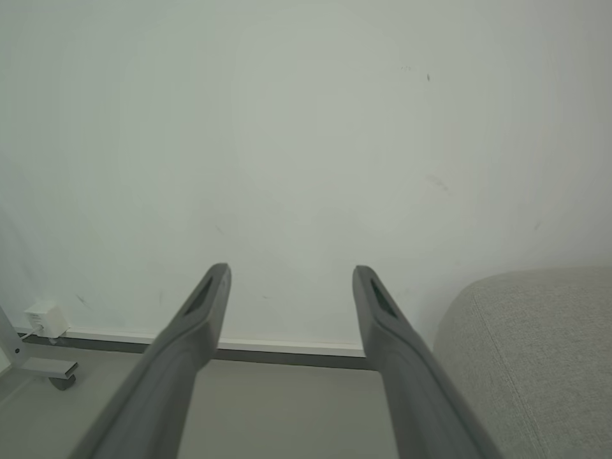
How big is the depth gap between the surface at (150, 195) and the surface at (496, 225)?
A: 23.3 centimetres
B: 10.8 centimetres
B: 10.8 centimetres
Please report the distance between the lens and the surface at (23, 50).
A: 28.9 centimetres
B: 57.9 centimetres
B: 57.9 centimetres
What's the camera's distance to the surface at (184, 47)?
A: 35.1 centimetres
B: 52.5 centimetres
B: 52.5 centimetres
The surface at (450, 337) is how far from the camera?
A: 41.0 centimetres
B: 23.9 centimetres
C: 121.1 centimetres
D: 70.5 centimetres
A: 41.0 centimetres
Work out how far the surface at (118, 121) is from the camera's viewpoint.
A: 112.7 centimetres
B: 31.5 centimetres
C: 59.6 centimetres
C: 59.6 centimetres
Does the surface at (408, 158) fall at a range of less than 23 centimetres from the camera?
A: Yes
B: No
B: No
